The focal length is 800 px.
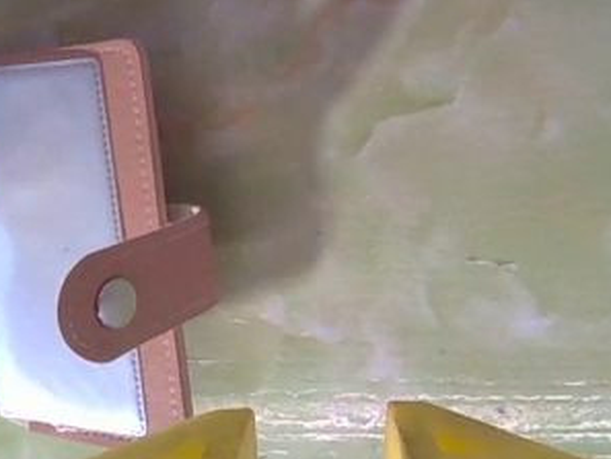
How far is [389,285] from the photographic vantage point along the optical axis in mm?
196

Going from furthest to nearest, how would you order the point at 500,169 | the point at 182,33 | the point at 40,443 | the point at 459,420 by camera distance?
the point at 40,443 > the point at 182,33 > the point at 500,169 > the point at 459,420

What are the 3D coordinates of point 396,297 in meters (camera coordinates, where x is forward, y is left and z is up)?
(0.196, -0.022, -0.016)

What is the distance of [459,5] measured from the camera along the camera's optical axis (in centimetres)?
17.4

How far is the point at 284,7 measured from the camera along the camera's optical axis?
18.8 cm

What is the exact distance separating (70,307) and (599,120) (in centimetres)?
11.4

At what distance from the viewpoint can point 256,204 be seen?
0.667ft

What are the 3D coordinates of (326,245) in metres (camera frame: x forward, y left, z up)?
(0.199, -0.005, -0.004)

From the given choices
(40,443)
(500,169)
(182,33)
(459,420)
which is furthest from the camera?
(40,443)

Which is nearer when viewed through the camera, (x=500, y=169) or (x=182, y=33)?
(x=500, y=169)

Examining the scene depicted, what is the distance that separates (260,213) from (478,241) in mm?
55

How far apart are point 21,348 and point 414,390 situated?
106 millimetres

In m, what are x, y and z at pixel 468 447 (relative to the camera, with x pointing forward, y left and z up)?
(0.081, -0.016, -0.021)

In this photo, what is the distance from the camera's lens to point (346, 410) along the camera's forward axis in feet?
0.682

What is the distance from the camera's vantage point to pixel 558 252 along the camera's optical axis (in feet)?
0.588

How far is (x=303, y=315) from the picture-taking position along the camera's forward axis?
20.6 cm

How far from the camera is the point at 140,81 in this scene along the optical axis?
18.8 cm

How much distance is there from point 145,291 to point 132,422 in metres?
0.066

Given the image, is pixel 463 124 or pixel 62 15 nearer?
pixel 463 124

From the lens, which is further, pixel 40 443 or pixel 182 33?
pixel 40 443

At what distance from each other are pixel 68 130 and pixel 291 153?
5.7cm

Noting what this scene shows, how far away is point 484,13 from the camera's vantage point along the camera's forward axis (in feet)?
0.565
